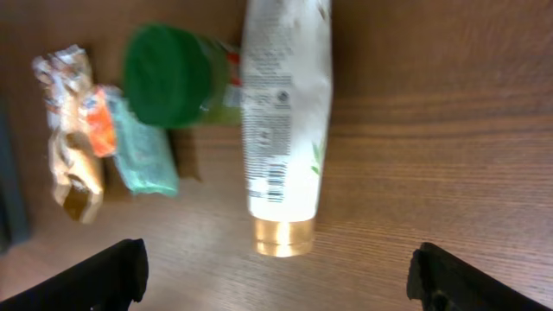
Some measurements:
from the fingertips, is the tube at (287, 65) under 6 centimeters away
Nope
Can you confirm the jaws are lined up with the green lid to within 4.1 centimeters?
Nope
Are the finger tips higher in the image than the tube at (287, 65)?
Nope
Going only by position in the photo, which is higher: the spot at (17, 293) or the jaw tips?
The jaw tips
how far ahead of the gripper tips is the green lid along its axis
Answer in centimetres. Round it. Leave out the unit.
10
